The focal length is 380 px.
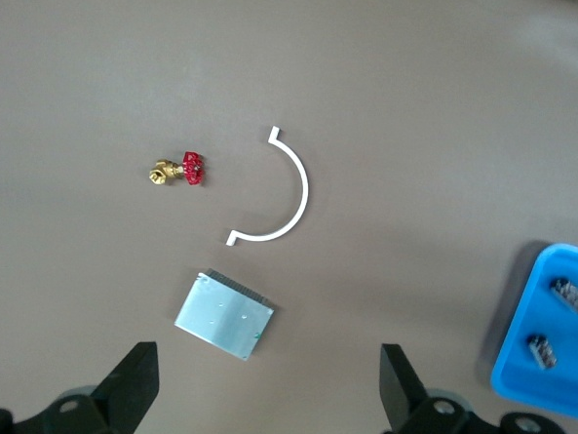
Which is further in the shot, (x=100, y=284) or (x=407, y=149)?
(x=100, y=284)

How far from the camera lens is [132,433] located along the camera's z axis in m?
0.126

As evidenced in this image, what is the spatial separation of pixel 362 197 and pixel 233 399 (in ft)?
1.350

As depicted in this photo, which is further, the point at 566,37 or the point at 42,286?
the point at 42,286

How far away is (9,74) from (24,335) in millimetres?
433

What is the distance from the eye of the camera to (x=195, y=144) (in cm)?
60.0

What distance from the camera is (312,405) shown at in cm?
64.7

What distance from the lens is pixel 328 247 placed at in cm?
61.1

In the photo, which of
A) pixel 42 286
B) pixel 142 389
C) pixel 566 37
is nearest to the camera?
pixel 142 389

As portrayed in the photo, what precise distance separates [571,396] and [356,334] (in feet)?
1.229

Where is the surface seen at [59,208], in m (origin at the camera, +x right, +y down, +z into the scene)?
(-0.377, -0.014, 0.622)

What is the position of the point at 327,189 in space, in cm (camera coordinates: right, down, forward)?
(6.2, -4.3, 59.9)

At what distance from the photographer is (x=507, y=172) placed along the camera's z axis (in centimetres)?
58.4

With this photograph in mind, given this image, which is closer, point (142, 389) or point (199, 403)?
point (142, 389)

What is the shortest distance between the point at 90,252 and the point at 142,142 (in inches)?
8.03

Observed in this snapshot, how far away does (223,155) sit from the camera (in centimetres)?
60.0

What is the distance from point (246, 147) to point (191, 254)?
19.5cm

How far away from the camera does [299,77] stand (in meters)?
0.580

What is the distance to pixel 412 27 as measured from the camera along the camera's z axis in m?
0.563

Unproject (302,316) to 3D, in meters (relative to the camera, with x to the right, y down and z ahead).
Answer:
(0.023, 0.166, 0.627)

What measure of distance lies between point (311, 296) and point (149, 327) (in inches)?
11.06

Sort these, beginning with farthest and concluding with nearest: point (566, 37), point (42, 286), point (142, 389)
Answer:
point (42, 286)
point (566, 37)
point (142, 389)

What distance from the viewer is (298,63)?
0.577 meters
